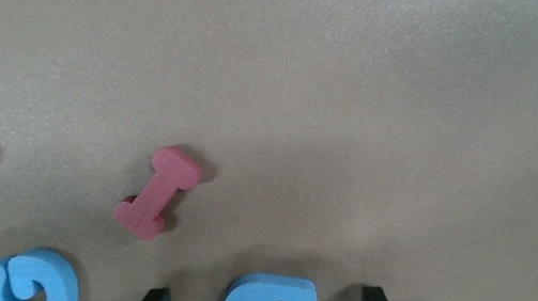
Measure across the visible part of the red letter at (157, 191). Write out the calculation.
Physical span ≈ 3.4 cm
Edge pixels: (128, 230), (186, 155)
Apparent span = sqrt((186 - 128)^2 + (230 - 155)^2) = 95 px
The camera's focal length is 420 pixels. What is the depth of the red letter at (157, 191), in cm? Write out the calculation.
Depth = focal length * physical span / apparent span = 420 * 3.4 / 95 = 15.0 cm
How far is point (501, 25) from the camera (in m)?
0.141
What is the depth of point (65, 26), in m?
0.141
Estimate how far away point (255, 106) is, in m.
0.145
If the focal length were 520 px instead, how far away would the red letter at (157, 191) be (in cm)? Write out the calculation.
Depth = focal length * physical span / apparent span = 520 * 3.4 / 95 = 18.6 cm
